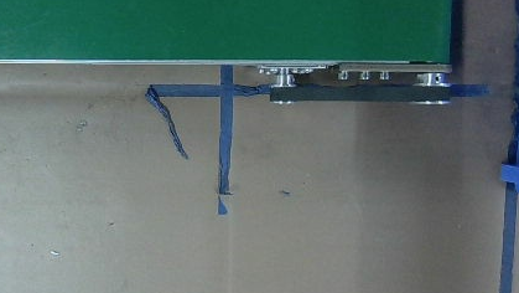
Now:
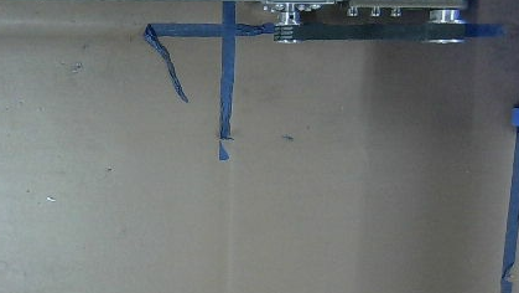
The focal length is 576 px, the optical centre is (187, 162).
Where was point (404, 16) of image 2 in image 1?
[392, 79]
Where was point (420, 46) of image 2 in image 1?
[409, 107]
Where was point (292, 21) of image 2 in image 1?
[287, 83]
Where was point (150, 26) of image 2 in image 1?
[152, 87]
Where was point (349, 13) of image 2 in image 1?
[340, 76]
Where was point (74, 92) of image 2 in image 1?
[79, 149]
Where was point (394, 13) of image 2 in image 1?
[383, 76]
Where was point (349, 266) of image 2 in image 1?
out of view
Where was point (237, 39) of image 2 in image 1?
[234, 99]
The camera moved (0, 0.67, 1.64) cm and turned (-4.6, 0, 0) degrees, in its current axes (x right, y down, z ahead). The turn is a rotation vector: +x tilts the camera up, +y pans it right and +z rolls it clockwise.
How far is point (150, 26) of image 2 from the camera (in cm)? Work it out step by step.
Same point in image 1: (152, 87)
Lens distortion: small
With the camera's turn undone = (152, 87) rotated by (4.6, 0, 0) degrees = (152, 39)
Parallax in y = 39 − 26 = 13 px
Pixels from centre = 39 − 162 = -123 px
Depth = (focal length × move down − pixels from centre × move ahead) / parallax = (576 × 0.67 − (-123) × 1.64) / 13 = (385.92 − (-201.72)) / 13 = 587.64 / 13 = 45.2 cm
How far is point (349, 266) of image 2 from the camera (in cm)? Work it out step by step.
Same point in image 1: out of view, so can't triangulate
Depth by eye ≈ 47.9 cm
